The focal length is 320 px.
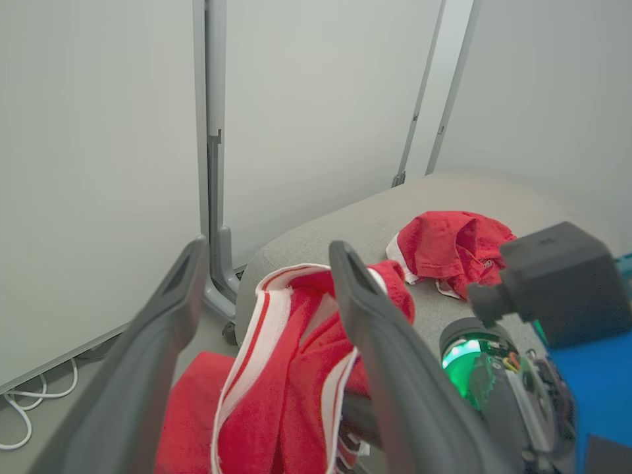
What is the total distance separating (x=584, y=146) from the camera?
1177 millimetres

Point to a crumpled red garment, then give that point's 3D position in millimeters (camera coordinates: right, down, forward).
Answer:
(451, 246), at (185, 13, 462)

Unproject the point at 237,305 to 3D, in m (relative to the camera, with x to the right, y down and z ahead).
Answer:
(-0.160, 0.141, 0.648)

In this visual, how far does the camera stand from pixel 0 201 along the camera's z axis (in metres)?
0.447

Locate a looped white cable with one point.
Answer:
(24,409)

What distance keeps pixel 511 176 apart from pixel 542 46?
45.9 centimetres

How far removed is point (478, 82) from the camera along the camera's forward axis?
4.307 ft

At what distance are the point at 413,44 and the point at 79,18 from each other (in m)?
1.182

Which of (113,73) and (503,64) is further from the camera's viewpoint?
(503,64)

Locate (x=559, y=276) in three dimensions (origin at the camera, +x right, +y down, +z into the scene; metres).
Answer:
(0.077, 0.013, 0.108)

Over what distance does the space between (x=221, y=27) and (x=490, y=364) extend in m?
0.740

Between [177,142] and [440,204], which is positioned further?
[440,204]

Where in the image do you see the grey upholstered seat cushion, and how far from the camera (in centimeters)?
(345, 220), 70.8 centimeters

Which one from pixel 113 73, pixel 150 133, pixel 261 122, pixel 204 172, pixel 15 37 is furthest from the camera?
pixel 261 122

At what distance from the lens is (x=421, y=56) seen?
1349 millimetres

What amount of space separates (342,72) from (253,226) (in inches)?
21.92

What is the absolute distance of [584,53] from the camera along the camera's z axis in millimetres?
1087

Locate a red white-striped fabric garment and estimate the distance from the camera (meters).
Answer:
(280, 395), 0.148 meters

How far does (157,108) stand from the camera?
0.597 m

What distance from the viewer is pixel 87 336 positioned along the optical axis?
65.9cm

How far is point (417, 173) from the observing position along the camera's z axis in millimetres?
1602
